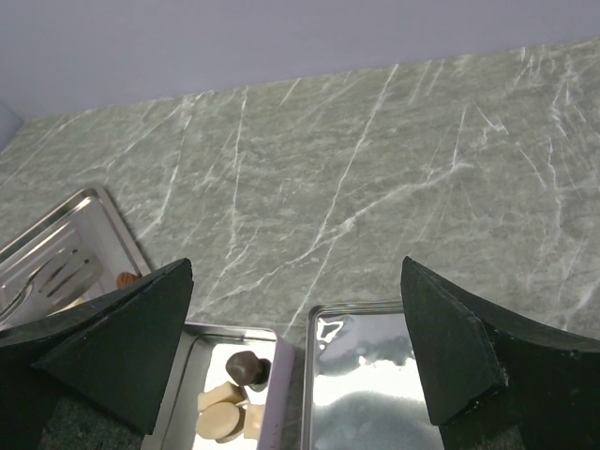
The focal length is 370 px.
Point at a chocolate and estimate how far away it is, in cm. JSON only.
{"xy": [248, 370], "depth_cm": 32.9}
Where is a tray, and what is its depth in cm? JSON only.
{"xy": [363, 391], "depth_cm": 31.6}
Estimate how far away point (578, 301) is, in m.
0.31
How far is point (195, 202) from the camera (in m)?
0.50
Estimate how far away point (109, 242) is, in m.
0.50
